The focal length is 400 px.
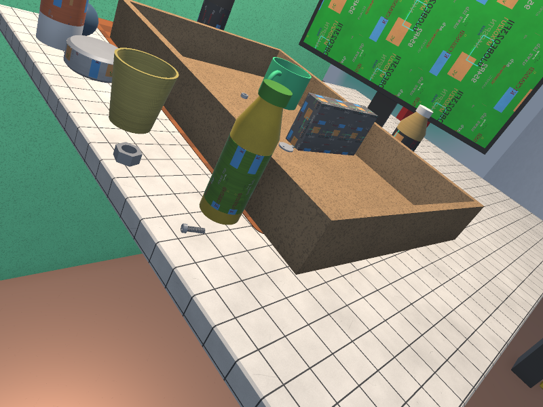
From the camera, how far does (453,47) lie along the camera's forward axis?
0.852 meters

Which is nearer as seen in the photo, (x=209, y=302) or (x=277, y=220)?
(x=209, y=302)

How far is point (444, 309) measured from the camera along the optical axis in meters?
0.488

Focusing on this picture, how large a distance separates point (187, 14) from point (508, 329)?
0.977m

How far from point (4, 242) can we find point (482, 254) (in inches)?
47.55

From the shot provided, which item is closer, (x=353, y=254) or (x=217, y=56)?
(x=353, y=254)

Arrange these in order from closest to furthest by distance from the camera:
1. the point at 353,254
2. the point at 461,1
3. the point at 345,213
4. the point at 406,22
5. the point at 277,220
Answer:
the point at 345,213, the point at 277,220, the point at 353,254, the point at 461,1, the point at 406,22

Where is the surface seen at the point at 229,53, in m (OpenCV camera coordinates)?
(-0.095, -0.334, 0.890)

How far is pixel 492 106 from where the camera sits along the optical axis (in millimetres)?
855

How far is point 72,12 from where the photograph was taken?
57.9cm

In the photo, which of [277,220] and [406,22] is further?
[406,22]

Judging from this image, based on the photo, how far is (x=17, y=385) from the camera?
1.008 metres

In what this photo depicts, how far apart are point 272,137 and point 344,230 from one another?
0.391ft

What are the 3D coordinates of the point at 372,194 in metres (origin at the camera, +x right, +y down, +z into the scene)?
(0.171, -0.016, 0.678)

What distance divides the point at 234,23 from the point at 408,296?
942 mm

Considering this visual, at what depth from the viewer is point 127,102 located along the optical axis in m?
0.471

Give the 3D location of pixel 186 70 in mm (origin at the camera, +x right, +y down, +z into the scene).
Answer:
(-117, -183, 552)

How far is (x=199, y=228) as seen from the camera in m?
0.394

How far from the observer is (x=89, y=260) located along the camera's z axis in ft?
4.575

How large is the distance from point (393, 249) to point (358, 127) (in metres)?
0.288

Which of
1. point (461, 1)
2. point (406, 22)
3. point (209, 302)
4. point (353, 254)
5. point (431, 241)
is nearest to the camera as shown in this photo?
point (209, 302)

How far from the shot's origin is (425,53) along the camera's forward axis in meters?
0.876

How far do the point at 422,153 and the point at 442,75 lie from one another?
266 mm
